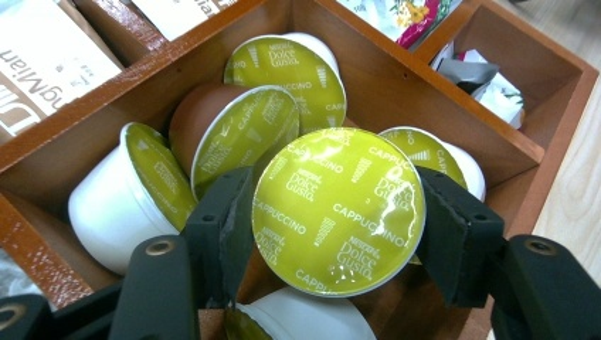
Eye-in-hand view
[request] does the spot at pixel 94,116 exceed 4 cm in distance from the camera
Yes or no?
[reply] Yes
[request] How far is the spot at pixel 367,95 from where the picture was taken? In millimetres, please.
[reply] Approx. 141 mm
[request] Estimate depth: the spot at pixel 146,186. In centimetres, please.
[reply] Approx. 8.4 cm
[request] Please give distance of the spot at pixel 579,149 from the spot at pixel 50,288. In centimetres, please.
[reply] Approx. 25.7 cm
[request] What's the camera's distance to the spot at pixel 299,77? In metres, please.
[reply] Approx. 0.118 m
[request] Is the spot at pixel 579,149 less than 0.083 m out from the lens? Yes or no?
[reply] No
